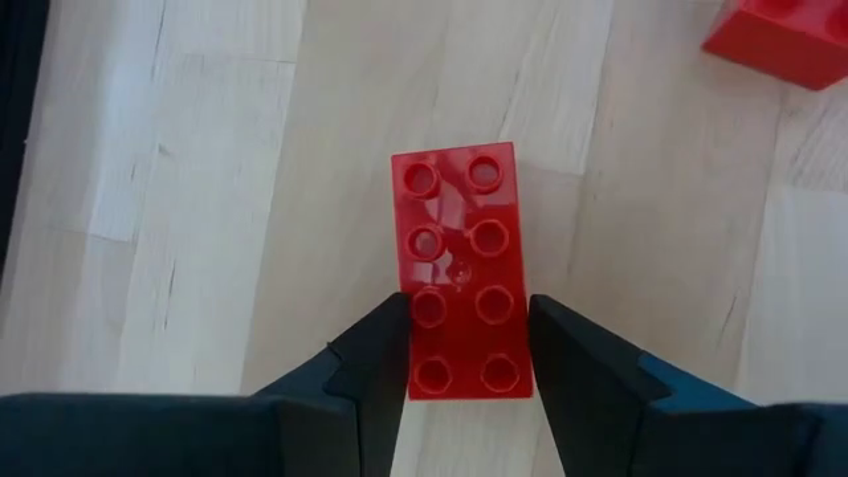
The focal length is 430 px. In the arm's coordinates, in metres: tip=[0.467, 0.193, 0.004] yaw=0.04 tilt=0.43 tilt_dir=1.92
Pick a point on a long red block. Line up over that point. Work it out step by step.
Long red block: pixel (460, 265)
Where the gripper would land: (467, 317)
Gap right in the picture ≈ 0.000 m
Gap up in the picture ≈ 0.013 m
Picture right, in the arm's axes = (cos(yaw), sin(yaw)) = (cos(0.04), sin(0.04)) = (0.999, 0.040)
Picture up, in the arm's axes = (-sin(yaw), cos(yaw)) = (-0.040, 0.999)
Move = gap right · picture right + gap up · picture up = 0.000 · (0.999, 0.040) + 0.013 · (-0.040, 0.999) = (-0.001, 0.013) m
New position = tip + move = (0.467, 0.193) + (-0.001, 0.013) = (0.466, 0.206) m
Length of the move = √((-0.001)² + 0.013²) = 0.013 m
Lined up to begin with (within 0.02 m)? 0.013 < 0.02, so yes
